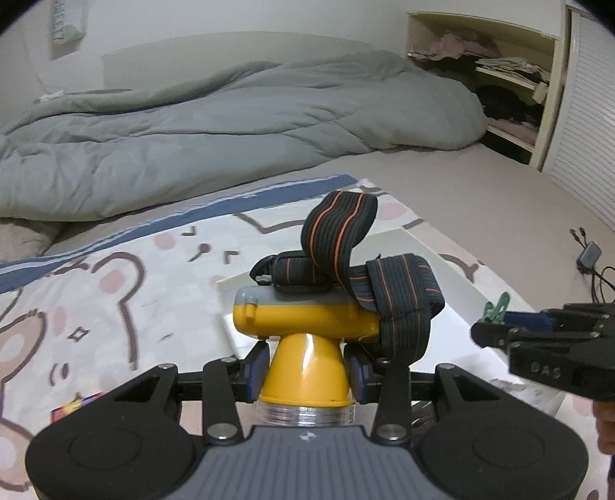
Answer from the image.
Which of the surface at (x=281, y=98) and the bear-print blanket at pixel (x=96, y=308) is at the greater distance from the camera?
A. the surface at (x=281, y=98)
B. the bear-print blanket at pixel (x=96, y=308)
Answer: A
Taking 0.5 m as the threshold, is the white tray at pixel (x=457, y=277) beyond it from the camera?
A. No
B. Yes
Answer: A
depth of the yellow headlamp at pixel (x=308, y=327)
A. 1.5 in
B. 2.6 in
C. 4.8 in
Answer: C
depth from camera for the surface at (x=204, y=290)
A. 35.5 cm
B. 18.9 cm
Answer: A
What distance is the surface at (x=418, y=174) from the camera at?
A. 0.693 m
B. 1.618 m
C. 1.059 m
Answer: A
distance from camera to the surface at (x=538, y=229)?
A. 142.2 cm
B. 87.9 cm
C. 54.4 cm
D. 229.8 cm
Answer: C
